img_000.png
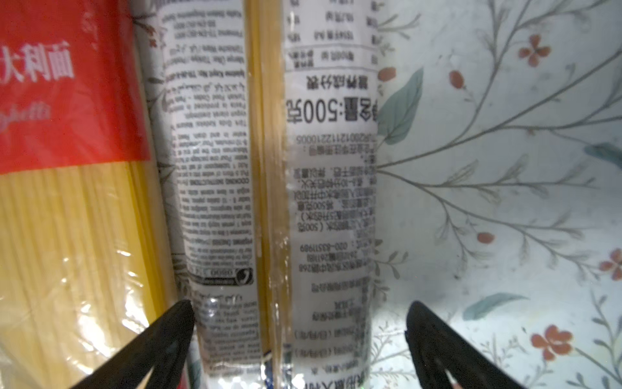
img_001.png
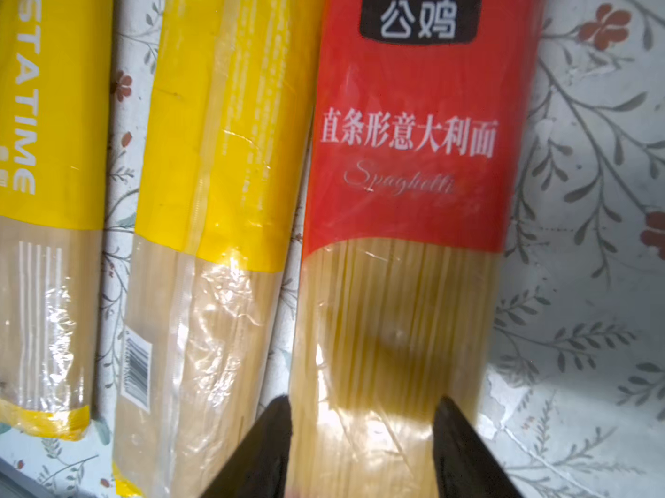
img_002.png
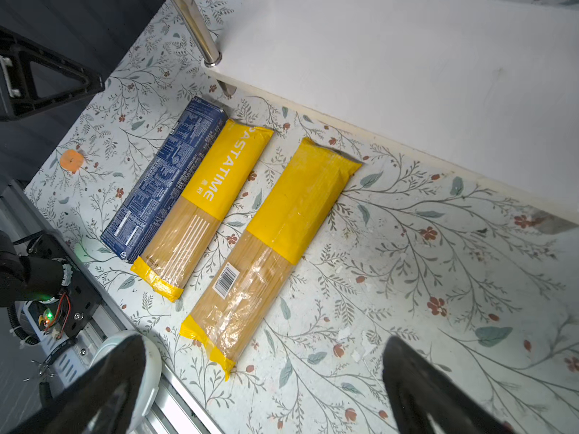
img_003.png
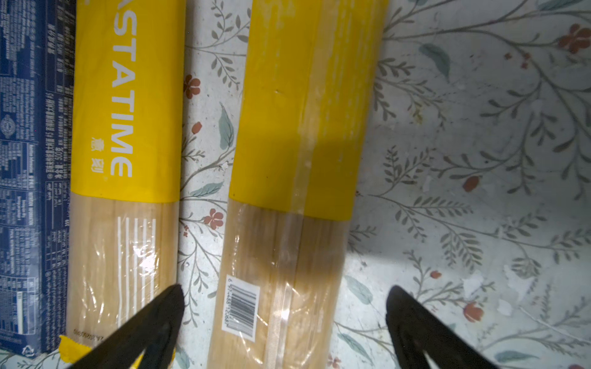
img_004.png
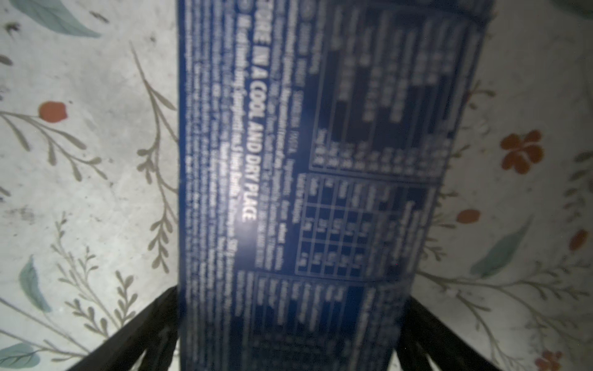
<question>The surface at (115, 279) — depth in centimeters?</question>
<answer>9.6 centimetres</answer>
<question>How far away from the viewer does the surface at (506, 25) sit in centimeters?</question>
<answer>7.1 centimetres</answer>
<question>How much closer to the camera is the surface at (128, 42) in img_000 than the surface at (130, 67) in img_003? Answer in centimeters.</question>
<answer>3.9 centimetres</answer>
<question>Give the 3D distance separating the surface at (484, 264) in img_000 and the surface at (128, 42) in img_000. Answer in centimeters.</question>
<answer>19.0 centimetres</answer>
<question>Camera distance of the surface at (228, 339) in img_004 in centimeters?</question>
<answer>5.8 centimetres</answer>
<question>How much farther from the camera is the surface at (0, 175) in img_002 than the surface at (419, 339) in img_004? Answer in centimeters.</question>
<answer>39.9 centimetres</answer>
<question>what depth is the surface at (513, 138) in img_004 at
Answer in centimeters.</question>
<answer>7.9 centimetres</answer>
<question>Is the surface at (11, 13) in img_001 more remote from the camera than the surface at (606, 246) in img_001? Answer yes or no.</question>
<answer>yes</answer>
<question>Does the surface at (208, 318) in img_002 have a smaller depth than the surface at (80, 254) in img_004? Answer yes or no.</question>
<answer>no</answer>
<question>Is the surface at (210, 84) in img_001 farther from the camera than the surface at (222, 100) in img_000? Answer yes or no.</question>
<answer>yes</answer>
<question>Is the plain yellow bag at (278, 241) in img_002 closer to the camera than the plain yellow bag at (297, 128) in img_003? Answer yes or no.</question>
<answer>no</answer>
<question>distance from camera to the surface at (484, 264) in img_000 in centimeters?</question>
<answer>10.8 centimetres</answer>
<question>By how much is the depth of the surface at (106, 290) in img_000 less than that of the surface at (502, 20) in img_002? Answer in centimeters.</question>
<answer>19.6 centimetres</answer>
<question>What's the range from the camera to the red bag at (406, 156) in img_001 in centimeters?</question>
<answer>10.9 centimetres</answer>
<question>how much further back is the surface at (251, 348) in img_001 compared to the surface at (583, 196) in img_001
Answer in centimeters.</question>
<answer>4.3 centimetres</answer>
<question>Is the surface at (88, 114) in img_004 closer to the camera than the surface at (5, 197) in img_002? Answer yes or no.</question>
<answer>yes</answer>
